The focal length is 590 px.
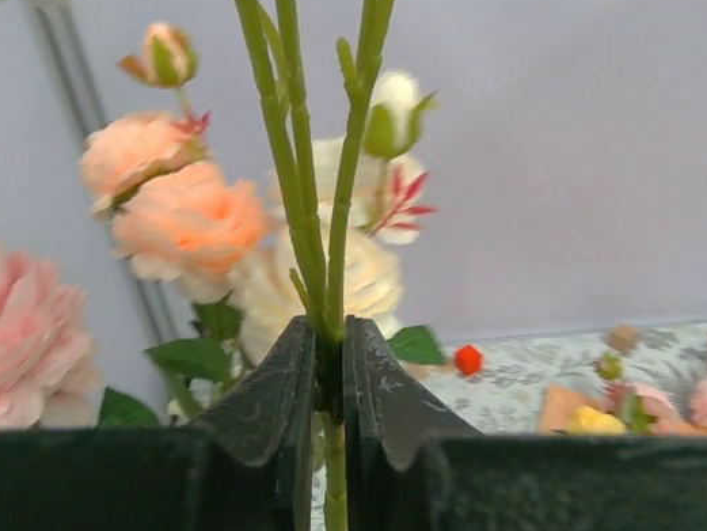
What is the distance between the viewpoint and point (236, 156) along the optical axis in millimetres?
621

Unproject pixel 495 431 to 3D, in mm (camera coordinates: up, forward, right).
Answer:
(-188, 666, 162)

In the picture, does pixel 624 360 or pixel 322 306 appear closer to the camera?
pixel 322 306

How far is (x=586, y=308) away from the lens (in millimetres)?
767

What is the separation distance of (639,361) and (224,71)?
59.9cm

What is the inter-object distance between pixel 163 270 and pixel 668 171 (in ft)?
1.951

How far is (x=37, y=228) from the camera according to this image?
1.580ft

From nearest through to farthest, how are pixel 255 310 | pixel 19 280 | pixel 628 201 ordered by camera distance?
pixel 19 280
pixel 255 310
pixel 628 201

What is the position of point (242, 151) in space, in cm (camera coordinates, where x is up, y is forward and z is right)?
(12.2, 61.9, -11.9)

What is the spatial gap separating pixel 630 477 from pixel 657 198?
0.729 meters

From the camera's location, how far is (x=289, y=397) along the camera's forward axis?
0.298 ft

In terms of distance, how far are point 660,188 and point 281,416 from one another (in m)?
0.694

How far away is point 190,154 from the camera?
30.9cm

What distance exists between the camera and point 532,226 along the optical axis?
2.252 ft

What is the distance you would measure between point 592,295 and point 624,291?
42mm

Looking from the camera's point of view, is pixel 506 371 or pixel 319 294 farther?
pixel 506 371

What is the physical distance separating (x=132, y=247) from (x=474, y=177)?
44.9cm

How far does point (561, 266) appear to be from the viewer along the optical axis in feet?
2.378

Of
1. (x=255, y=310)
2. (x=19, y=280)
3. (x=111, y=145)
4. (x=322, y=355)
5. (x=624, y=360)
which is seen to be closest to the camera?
(x=322, y=355)

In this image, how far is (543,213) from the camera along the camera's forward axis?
2.227 ft

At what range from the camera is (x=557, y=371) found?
2.401 ft

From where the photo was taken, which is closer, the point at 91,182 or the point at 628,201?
the point at 91,182

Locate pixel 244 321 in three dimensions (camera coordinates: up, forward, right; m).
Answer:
(-0.023, 0.242, -0.045)
